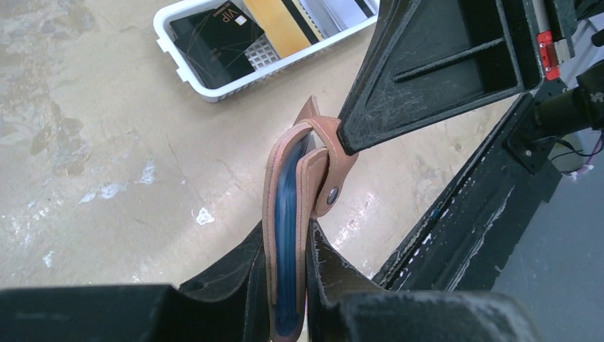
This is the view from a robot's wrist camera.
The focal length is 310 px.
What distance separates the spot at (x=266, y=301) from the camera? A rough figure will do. The camera is 9 centimetres from the spot at (x=266, y=301).
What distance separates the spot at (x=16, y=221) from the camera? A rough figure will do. The camera is 26 centimetres from the spot at (x=16, y=221).
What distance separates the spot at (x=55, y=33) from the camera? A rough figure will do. The camera is 31 centimetres from the spot at (x=55, y=33).
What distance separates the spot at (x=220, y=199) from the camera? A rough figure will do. The camera is 32 centimetres from the spot at (x=220, y=199).
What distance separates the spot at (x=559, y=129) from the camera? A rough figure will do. The camera is 45 centimetres from the spot at (x=559, y=129).
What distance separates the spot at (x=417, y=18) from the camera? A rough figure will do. The camera is 13 centimetres from the spot at (x=417, y=18).
